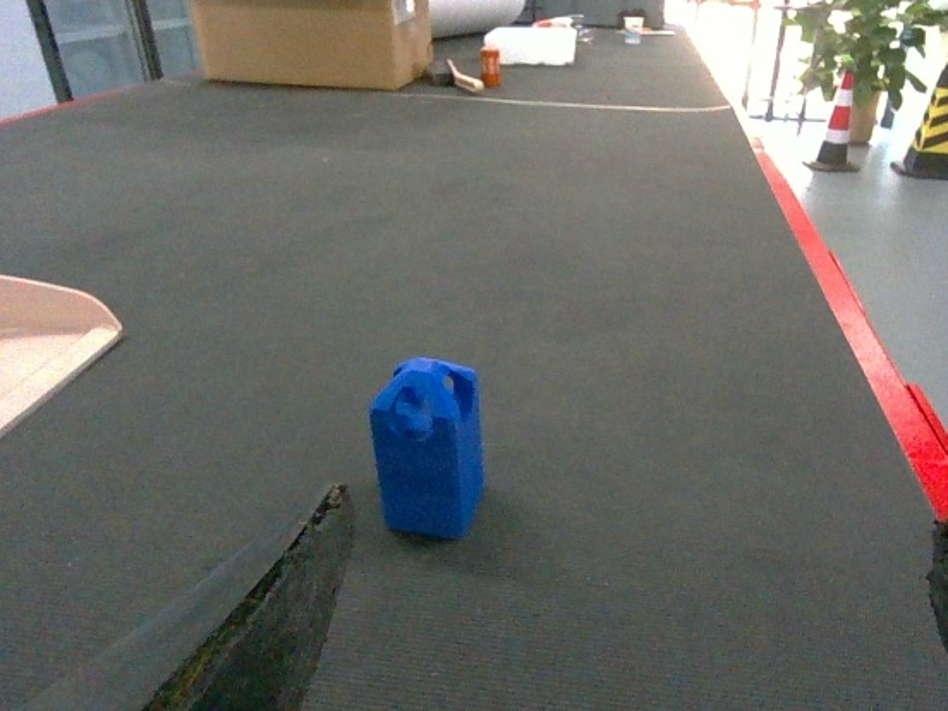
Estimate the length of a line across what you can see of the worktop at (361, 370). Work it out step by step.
Real size ≈ 58.7 cm
Endpoints: (88, 370), (861, 370)
Size in pixels = 861 - 88 = 773 px
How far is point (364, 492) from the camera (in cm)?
39.9
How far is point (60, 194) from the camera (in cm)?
85.2
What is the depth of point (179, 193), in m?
0.873
